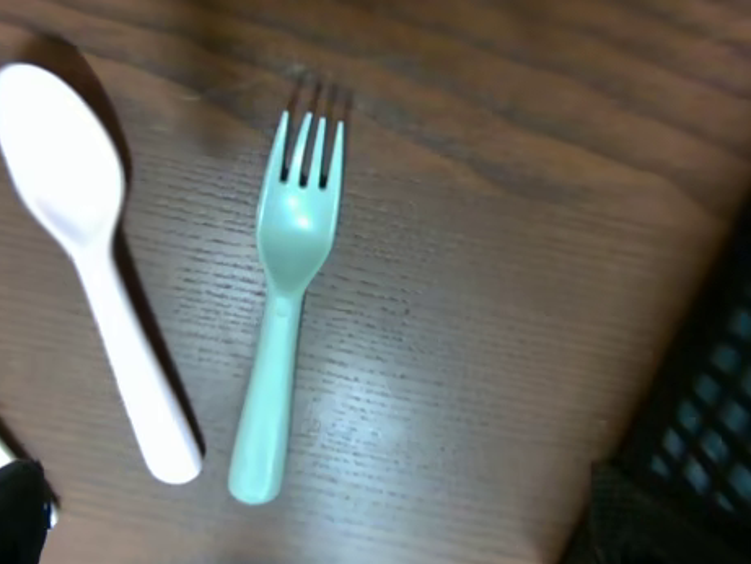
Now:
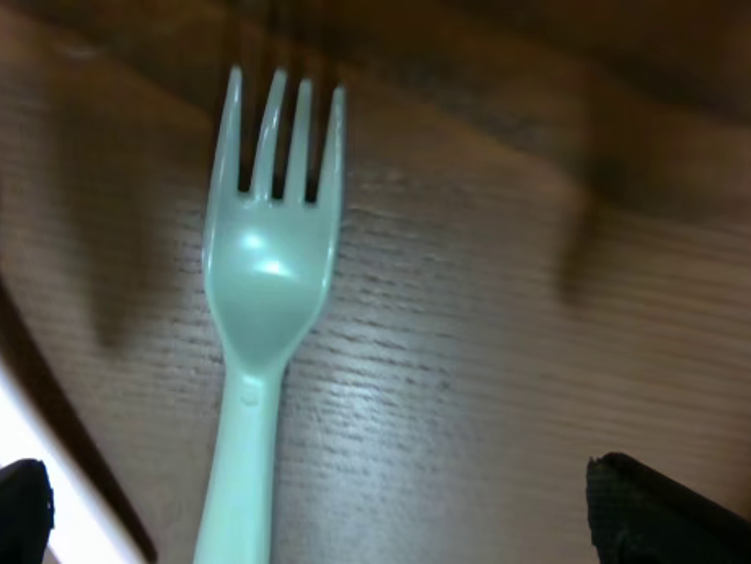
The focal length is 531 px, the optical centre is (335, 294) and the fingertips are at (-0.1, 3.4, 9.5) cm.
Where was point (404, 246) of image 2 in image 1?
[378, 216]
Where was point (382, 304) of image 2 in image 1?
[365, 254]
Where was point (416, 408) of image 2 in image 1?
[388, 329]
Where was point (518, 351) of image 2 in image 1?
[453, 288]
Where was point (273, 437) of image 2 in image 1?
[294, 344]
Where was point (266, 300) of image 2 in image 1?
[294, 244]
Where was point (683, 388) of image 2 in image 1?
[562, 316]
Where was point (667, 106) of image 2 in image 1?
[529, 133]
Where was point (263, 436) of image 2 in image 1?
[288, 341]
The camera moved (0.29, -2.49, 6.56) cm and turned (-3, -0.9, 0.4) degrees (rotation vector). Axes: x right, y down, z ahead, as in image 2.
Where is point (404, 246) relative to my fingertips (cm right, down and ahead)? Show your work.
Same point in image 1: (378, 216)
Lens distortion: small
Without the rotation = (378, 216) rotated by (3, 0.9, -0.4) degrees = (386, 187)
Parallax in y = 187 - 246 = -59 px
Pixels from centre = 187 - 294 = -107 px
Depth = (focal length × move down - pixels from centre × move ahead) / parallax = (531 × (-2.49) - (-107) × 6.56) / (-59) = (-1322.19 - (-701.92)) / (-59) = -620.27 / (-59) = 10.5 cm
Right of the camera = (x - centre x) × depth / focal length = (404 - 335) × 10.5 / 531 = 1.4 cm
Down from the camera = (y - centre y) × depth / focal length = (246 - 294) × 10.5 / 531 = -0.9 cm
Offset = (right, down, depth) - fingertips = (1.4, -0.9, 10.5) - (-0.1, 3.4, 9.5) = (1.5, -4.3, 1.0) cm
Would closing now pinch that exact spot? no
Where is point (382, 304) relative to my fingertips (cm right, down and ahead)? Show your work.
Same point in image 1: (365, 254)
Lens distortion: small
Without the rotation = (365, 254) rotated by (3, 0.9, -0.4) degrees = (373, 226)
Parallax in y = 226 - 304 = -78 px
Pixels from centre = 226 - 294 = -68 px
Depth = (focal length × move down - pixels from centre × move ahead) / parallax = (531 × (-2.49) - (-68) × 6.56) / (-78) = (-1322.19 - (-446.08)) / (-78) = -876.11 / (-78) = 11.2 cm
Right of the camera = (x - centre x) × depth / focal length = (382 - 335) × 11.2 / 531 = 1.0 cm
Down from the camera = (y - centre y) × depth / focal length = (304 - 294) × 11.2 / 531 = 0.2 cm
Offset = (right, down, depth) - fingertips = (1.0, 0.2, 11.2) - (-0.1, 3.4, 9.5) = (1.1, -3.2, 1.7) cm
Would closing now pinch that exact spot? no
